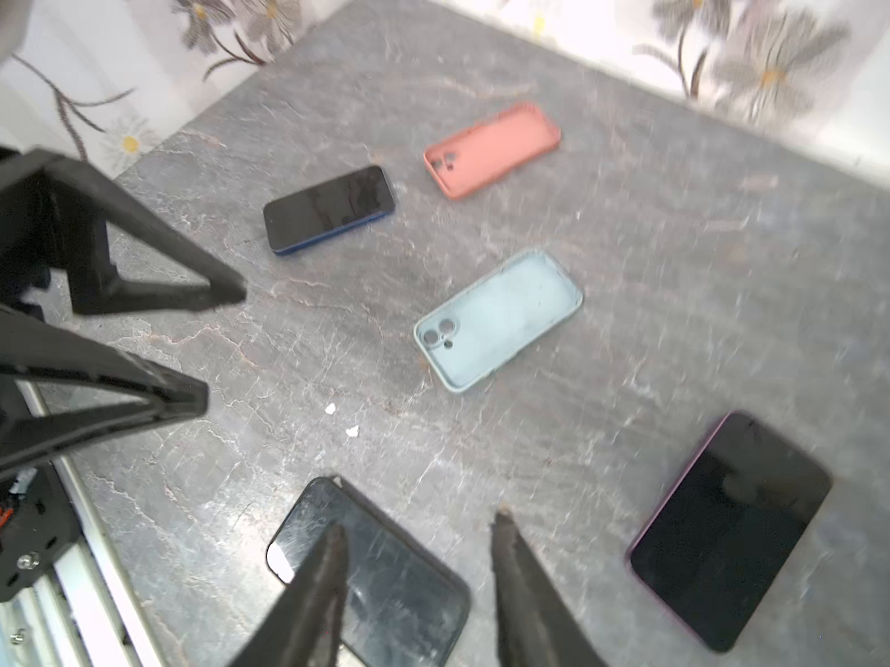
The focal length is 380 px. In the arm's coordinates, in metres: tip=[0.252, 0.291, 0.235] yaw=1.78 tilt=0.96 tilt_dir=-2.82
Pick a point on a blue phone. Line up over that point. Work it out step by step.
Blue phone: pixel (329, 208)
Spot straight below the gripper: (458, 537)
Gap right in the image: about -0.127 m
Gap up in the image: about 0.312 m
Image right, in the arm's axes = (cos(yaw), sin(yaw)) = (cos(1.78), sin(1.78)) = (-0.208, 0.978)
Image up, in the arm's axes = (-sin(yaw), cos(yaw)) = (-0.978, -0.208)
Move = gap right * image right + gap up * image up = -0.127 * (-0.208, 0.978) + 0.312 * (-0.978, -0.208) = (-0.279, -0.189) m
New position = tip + move = (0.252, 0.291) + (-0.279, -0.189) = (-0.027, 0.102) m
Distance to move = sqrt((-0.279)^2 + (-0.189)^2) = 0.337 m
Lined up to begin with (within 0.02 m)? 0.337 >= 0.02, so no
